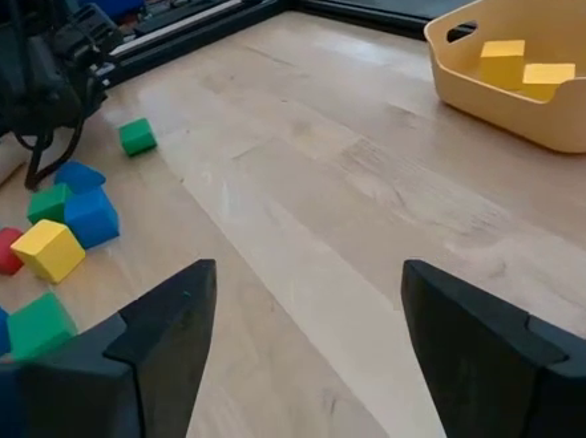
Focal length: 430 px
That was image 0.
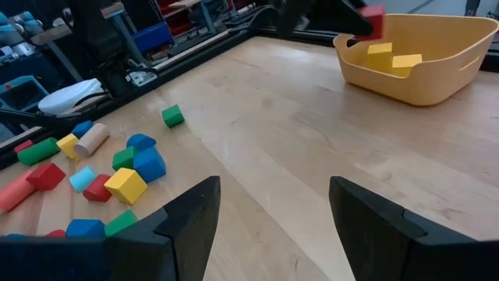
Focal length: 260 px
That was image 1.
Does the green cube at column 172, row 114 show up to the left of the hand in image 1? yes
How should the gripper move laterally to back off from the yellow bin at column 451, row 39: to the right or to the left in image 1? left
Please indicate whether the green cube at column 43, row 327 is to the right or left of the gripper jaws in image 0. left
